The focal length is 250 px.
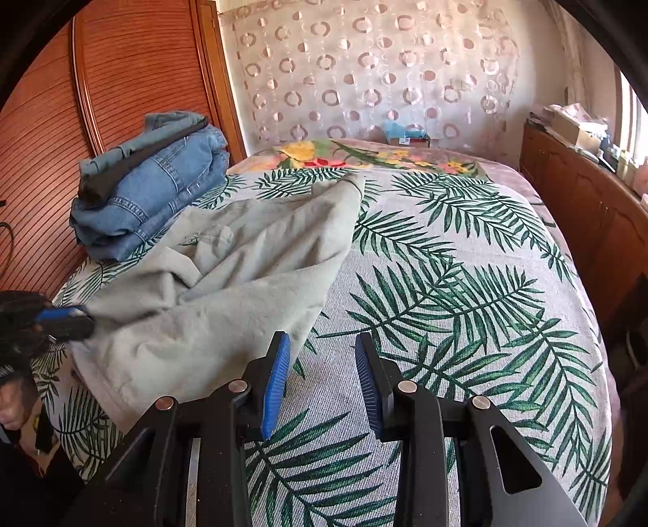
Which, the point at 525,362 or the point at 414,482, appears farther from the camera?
the point at 525,362

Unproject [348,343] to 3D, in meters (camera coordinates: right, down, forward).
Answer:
(0.016, 0.041, 0.152)

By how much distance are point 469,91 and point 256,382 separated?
212.7 centimetres

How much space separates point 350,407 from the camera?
123 mm

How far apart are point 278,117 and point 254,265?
7.206 ft

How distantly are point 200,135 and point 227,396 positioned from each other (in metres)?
0.387

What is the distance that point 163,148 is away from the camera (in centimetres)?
26.7

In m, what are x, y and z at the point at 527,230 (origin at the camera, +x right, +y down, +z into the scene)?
(0.238, -0.055, 0.215)

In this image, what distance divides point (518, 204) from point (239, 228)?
354 mm

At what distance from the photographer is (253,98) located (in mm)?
1756

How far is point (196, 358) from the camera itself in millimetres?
132

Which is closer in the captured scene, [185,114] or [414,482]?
[414,482]

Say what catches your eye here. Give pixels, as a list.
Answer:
- wooden headboard [60,134]

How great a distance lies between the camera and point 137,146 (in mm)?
231

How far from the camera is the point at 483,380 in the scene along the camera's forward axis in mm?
119

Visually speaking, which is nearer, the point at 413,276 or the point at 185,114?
the point at 413,276

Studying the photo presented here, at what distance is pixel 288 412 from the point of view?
0.123 metres

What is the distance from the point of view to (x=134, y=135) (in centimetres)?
66.1
